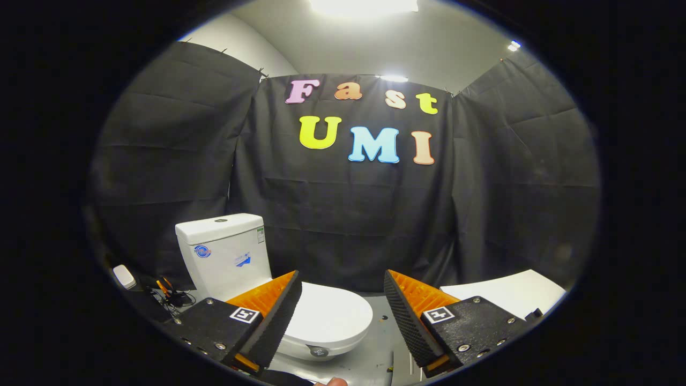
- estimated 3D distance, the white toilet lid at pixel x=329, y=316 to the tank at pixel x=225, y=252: 0.43 m
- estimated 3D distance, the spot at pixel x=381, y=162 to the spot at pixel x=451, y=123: 0.77 m
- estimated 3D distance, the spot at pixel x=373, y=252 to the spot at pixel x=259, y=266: 0.84 m
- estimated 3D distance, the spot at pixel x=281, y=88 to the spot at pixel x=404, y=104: 1.16 m
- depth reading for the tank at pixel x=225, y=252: 0.45 m
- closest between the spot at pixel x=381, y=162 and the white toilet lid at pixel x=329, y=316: the white toilet lid at pixel x=329, y=316
